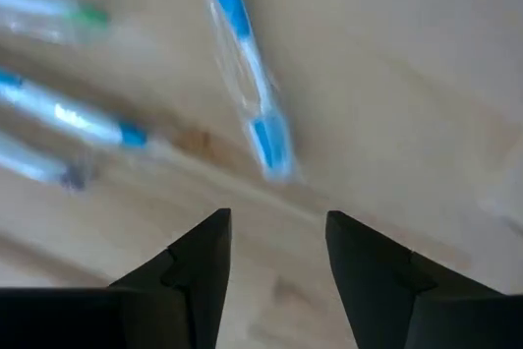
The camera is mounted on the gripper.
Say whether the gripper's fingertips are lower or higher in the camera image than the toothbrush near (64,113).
Lower
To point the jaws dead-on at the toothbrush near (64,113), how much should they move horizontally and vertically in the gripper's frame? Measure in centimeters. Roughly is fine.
Left by 10 cm; up by 3 cm
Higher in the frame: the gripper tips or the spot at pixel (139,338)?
The gripper tips
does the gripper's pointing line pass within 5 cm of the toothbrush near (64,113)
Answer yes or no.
No
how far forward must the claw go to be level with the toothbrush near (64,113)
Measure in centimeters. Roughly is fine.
Around 6 cm
